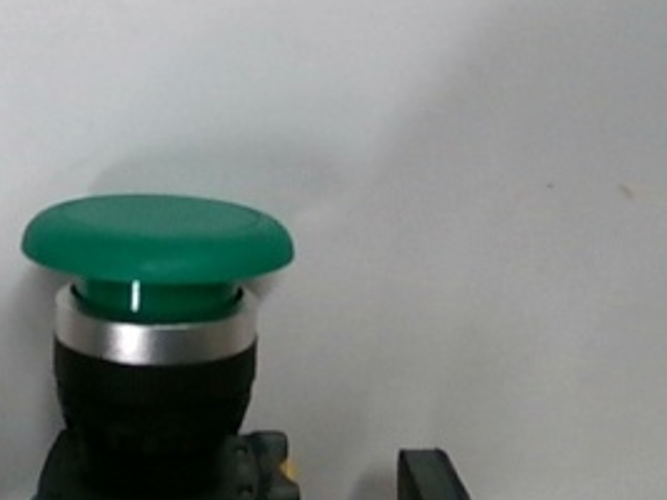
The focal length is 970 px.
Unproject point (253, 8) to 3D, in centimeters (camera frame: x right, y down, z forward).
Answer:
(-1.3, -4.0, 15.7)

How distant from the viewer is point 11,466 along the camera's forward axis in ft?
0.55

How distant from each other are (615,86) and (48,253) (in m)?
0.10

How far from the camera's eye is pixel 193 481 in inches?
5.52

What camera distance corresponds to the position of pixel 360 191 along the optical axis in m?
0.17

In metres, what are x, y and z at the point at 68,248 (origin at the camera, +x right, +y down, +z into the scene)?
(-0.037, 0.000, 0.133)

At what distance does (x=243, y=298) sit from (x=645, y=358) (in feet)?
0.24

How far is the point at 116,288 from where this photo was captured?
13.4 centimetres

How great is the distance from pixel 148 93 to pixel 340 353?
0.180ft

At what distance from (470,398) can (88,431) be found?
2.68 inches

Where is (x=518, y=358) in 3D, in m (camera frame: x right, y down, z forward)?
(0.031, 0.018, 0.173)

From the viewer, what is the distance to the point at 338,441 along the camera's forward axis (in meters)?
0.17

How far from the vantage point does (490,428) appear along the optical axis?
175 mm

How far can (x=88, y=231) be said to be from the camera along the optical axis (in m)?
0.14

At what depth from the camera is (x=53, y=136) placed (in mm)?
156

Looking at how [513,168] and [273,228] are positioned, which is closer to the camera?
[273,228]

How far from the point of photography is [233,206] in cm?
15.5

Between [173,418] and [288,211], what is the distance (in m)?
0.04

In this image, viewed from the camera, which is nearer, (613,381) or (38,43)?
(38,43)

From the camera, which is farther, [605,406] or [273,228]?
[605,406]

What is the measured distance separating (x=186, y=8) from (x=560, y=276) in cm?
7.8
